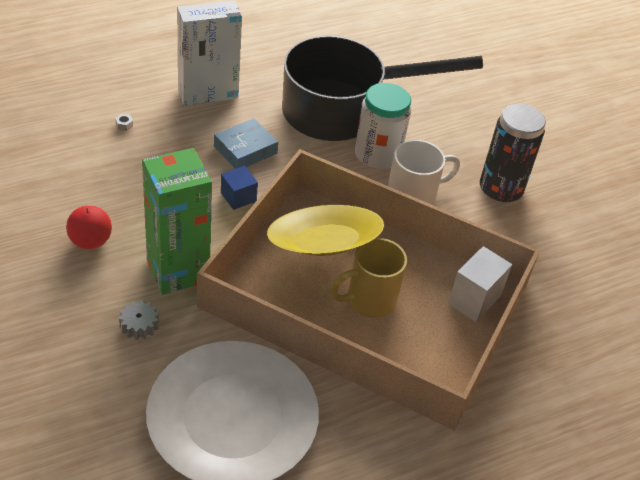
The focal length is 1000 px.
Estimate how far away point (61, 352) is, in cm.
134.9
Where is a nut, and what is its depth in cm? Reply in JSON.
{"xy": [124, 119], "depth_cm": 167.0}
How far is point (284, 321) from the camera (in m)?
1.346
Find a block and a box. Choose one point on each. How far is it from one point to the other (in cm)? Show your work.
Block: at (239, 187), depth ≈ 153.5 cm
Box: at (245, 144), depth ≈ 162.4 cm
Gap across the image ≈ 7.5 cm
Depth gap = 162.4 − 153.5 = 8.9 cm
Total distance = √(gap across the image² + depth gap²) = √(7.5² + 8.9²) = 11.6 cm
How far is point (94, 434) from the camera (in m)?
1.269
